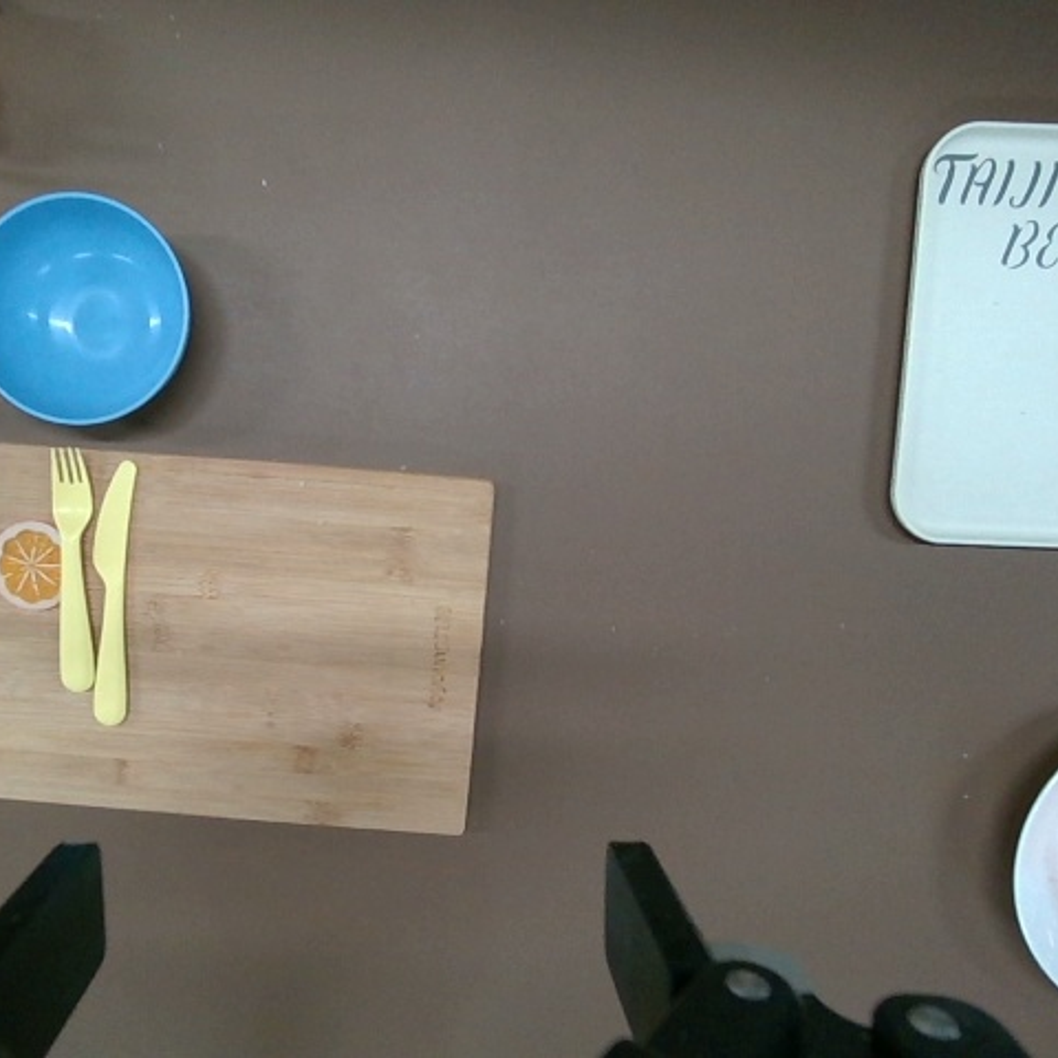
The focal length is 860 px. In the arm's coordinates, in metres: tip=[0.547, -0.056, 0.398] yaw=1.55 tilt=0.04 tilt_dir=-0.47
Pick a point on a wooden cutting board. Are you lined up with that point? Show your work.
Wooden cutting board: at (307, 600)
Where the gripper would land: (406, 557)
Error right in the image ≈ -0.064 m
Error up in the image ≈ -0.027 m
Image right, in the arm's axes = (cos(yaw), sin(yaw)) = (cos(1.55), sin(1.55)) = (0.021, 1.000)
Image up, in the arm's axes = (-sin(yaw), cos(yaw)) = (-1.000, 0.021)
Move = error right × image right + error up × image up = -0.064 × (0.021, 1.000) + (-0.027) × (-1.000, 0.021) = (0.026, -0.065) m
New position = tip + move = (0.547, -0.056) + (0.026, -0.065) = (0.573, -0.121) m
Distance to move = √(0.026² + (-0.065)²) = 0.070 m
Lined up (within 0.02 m)? 0.070 ≥ 0.02, so no
